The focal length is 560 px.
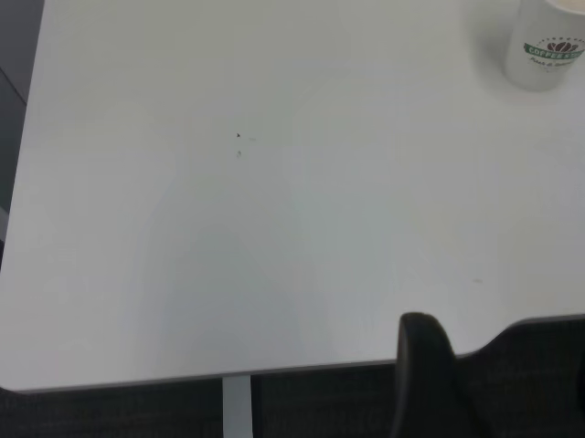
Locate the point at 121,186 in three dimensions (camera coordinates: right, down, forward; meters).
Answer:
(-0.179, -0.040, 0.568)

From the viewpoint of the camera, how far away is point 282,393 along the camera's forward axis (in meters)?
1.490

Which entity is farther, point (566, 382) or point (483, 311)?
point (566, 382)

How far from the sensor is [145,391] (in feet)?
4.965

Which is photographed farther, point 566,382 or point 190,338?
point 566,382

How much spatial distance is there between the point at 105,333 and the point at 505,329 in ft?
1.158

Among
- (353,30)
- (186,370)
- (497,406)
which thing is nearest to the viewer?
(186,370)

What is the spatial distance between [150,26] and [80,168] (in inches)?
7.79

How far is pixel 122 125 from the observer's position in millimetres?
600

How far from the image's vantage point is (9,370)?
49.0cm

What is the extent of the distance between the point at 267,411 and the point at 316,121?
1066 mm

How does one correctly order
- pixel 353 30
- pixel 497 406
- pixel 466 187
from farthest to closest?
pixel 497 406
pixel 353 30
pixel 466 187

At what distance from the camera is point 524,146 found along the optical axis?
0.575 meters

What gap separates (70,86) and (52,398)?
3.805ft

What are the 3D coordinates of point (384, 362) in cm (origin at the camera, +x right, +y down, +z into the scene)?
(7.4, 12.0, 48.9)

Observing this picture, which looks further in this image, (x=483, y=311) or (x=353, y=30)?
(x=353, y=30)

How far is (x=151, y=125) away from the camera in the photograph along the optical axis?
59.9 centimetres

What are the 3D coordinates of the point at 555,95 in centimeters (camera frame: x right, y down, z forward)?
(27.2, -13.9, 60.0)

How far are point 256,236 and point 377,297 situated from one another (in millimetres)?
129

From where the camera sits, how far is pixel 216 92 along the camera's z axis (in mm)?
616

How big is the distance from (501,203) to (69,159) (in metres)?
0.438

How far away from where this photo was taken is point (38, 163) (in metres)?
0.582

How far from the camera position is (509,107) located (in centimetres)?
59.6
